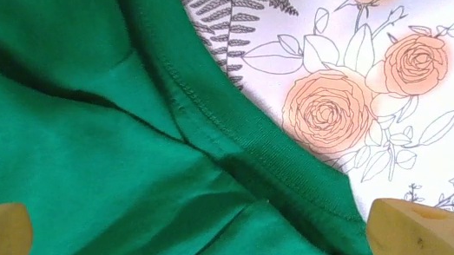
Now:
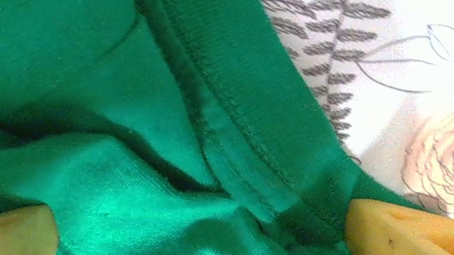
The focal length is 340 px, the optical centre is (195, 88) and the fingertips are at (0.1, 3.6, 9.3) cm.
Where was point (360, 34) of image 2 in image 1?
[241, 41]
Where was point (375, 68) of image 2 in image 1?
[252, 60]
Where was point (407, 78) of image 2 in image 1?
[272, 66]
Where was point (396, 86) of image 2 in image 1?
[266, 70]
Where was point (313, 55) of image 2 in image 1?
[216, 54]
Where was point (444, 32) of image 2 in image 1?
[287, 38]
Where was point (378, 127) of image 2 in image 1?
[261, 95]
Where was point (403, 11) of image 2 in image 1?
[262, 28]
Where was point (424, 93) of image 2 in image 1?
[284, 74]
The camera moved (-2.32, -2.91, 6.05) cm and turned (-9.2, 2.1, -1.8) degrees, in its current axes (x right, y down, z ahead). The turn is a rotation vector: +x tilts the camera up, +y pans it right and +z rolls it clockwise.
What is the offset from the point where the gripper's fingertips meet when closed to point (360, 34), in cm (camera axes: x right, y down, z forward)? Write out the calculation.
Match in image 1: (241, 41)
Lens distortion: small
Corrected for the turn = (241, 41) rotated by (9.2, -2.1, 1.8) degrees = (232, -15)
Parallax in x = 232 - 360 = -128 px
Pixels from centre = 232 - 195 = 37 px
Depth = (focal length * move right - pixels from centre * move ahead) / parallax = (340 * (-2.32) - 37 * 6.05) / (-128) = (-788.8 - 223.85) / (-128) = -1012.65 / (-128) = 7.9 cm
Right of the camera = (x - centre x) * depth / focal length = (360 - 195) * 7.9 / 340 = 3.8 cm
Down from the camera = (y - centre y) * depth / focal length = (34 - 88) * 7.9 / 340 = -1.3 cm
From the fingertips = (right, down, depth) - fingertips = (3.8, -1.3, 7.9) - (0.1, 3.6, 9.3) = (3.7, -4.9, -1.4) cm
Between the fingers? no
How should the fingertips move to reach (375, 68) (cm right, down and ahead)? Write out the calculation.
Match in image 1: (252, 60)
Lens distortion: small
Corrected for the turn = (252, 60) rotated by (9.2, -2.1, 1.8) degrees = (242, 6)
Parallax in x = 242 - 375 = -133 px
Pixels from centre = 242 - 195 = 47 px
Depth = (focal length * move right - pixels from centre * move ahead) / parallax = (340 * (-2.32) - 47 * 6.05) / (-133) = (-788.8 - 284.35) / (-133) = -1073.15 / (-133) = 8.1 cm
Right of the camera = (x - centre x) * depth / focal length = (375 - 195) * 8.1 / 340 = 4.3 cm
Down from the camera = (y - centre y) * depth / focal length = (68 - 88) * 8.1 / 340 = -0.5 cm
From the fingertips = (right, down, depth) - fingertips = (4.3, -0.5, 8.1) - (0.1, 3.6, 9.3) = (4.2, -4.1, -1.2) cm
Between the fingers? no
